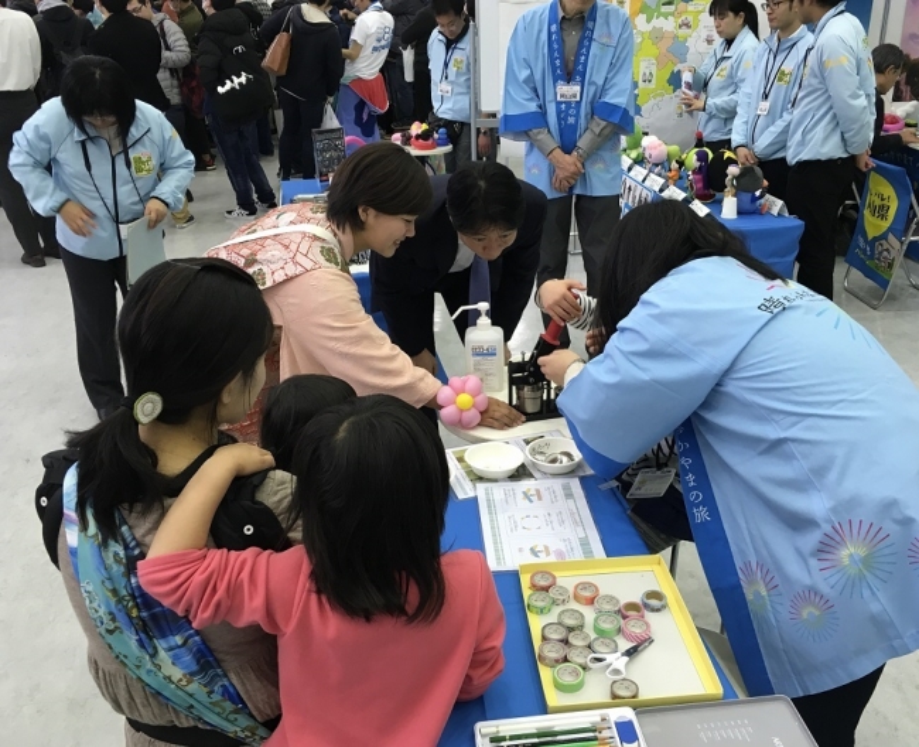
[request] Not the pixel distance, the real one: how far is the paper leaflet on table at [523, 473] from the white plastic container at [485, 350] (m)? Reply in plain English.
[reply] The paper leaflet on table at [523, 473] and the white plastic container at [485, 350] are 0.41 metres apart.
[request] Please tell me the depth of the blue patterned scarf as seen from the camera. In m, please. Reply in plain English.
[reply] As far as I can tell, the blue patterned scarf is 1.80 metres from the camera.
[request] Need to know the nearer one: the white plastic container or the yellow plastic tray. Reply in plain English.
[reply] Looking at the white plastic container and the yellow plastic tray, what sits nearer the lens is the yellow plastic tray.
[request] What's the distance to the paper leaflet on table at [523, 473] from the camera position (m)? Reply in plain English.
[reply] The depth at the paper leaflet on table at [523, 473] is 2.52 metres.
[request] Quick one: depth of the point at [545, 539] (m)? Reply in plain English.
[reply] The point at [545, 539] appears at a camera distance of 2.27 metres.
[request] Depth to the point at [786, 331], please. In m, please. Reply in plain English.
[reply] In this image, the depth of the point at [786, 331] is roughly 2.02 metres.
